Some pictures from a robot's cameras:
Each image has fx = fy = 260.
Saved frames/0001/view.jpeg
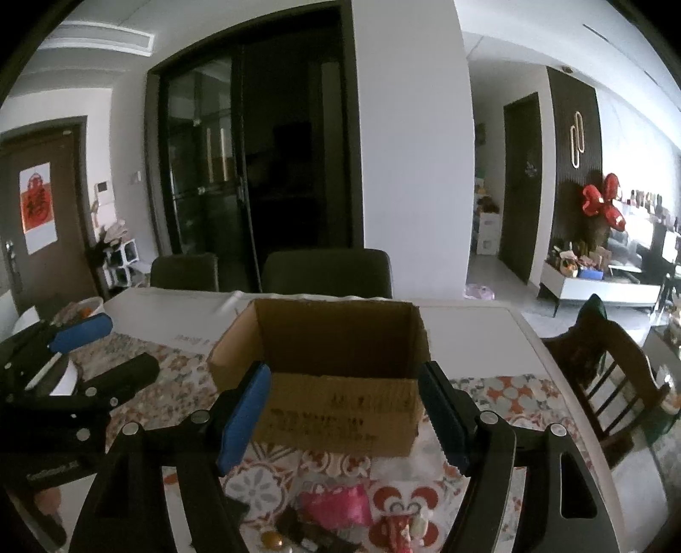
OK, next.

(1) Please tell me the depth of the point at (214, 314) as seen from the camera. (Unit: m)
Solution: 0.650 m
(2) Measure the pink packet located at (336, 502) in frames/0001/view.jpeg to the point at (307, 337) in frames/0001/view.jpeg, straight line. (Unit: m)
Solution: 0.236 m
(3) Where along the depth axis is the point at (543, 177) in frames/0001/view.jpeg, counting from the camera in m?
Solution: 1.826 m
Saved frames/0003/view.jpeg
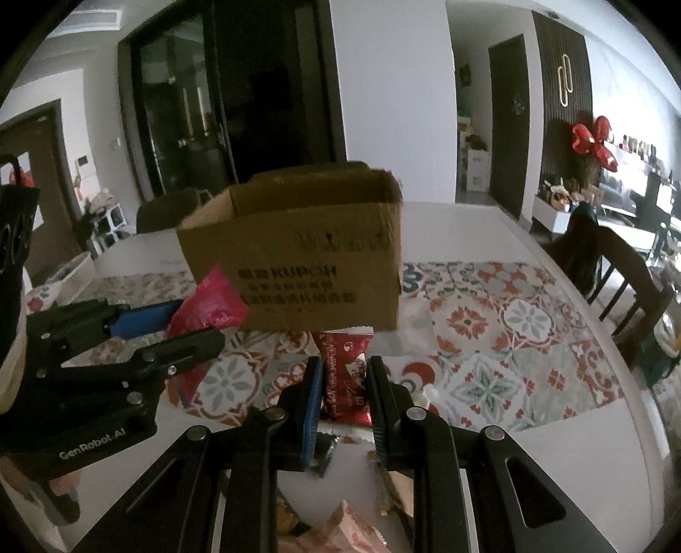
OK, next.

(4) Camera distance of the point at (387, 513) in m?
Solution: 0.142 m
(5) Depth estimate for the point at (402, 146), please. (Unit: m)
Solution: 1.197 m
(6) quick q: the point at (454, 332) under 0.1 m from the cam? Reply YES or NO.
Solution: NO
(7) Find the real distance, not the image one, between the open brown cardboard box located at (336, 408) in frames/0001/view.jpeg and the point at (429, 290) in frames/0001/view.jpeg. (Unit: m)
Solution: 1.353 m
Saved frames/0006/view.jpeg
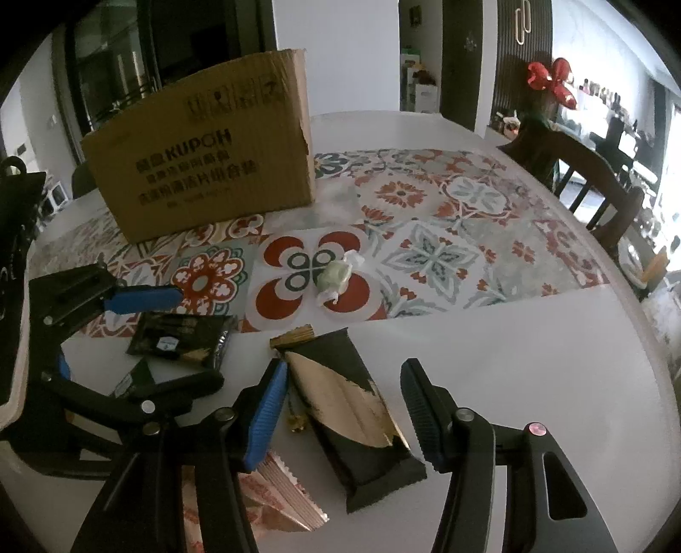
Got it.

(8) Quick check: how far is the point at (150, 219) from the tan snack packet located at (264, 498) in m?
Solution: 0.274 m
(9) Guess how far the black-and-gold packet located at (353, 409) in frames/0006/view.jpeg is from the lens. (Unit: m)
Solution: 0.108 m
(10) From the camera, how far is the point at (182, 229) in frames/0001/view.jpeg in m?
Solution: 1.686 m
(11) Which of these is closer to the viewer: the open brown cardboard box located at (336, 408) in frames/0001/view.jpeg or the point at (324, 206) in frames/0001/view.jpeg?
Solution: the open brown cardboard box located at (336, 408) in frames/0001/view.jpeg
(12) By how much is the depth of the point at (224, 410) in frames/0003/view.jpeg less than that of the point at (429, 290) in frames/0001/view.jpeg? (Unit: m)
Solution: 1.262 m
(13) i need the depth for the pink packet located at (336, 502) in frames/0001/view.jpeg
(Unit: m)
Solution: 0.215 m
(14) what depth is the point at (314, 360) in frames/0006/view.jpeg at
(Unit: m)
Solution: 0.123 m
